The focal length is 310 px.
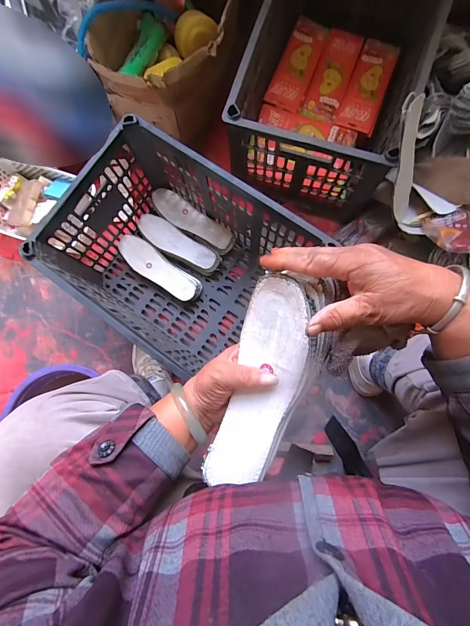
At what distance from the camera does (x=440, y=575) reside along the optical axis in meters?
0.189

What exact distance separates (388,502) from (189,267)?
67.2cm

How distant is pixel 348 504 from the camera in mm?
238

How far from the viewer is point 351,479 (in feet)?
0.894

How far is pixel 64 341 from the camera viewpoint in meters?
0.823

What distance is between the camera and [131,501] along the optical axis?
29.4cm

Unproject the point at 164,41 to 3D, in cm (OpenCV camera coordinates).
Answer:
(-16.8, -64.5, 72.3)

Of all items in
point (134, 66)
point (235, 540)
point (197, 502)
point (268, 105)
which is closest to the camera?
point (235, 540)

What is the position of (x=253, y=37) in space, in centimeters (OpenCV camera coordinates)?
(3.6, -54.1, 60.1)

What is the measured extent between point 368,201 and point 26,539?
79.4 centimetres

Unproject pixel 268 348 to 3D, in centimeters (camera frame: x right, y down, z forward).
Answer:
(3.4, 3.6, 30.9)

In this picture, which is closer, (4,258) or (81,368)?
(81,368)

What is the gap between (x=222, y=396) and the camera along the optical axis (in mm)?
321

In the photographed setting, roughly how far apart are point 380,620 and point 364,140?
90.3 cm

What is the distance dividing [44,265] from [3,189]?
1.439ft

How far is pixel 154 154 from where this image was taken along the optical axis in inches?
26.12

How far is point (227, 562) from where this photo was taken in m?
0.206

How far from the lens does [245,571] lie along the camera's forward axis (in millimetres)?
197

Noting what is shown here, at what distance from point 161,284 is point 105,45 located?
1.752 feet

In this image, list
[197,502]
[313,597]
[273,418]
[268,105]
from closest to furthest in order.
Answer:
[313,597] < [197,502] < [273,418] < [268,105]

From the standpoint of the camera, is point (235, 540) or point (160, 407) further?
point (160, 407)

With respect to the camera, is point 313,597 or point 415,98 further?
point 415,98

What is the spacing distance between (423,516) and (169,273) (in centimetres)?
66.9
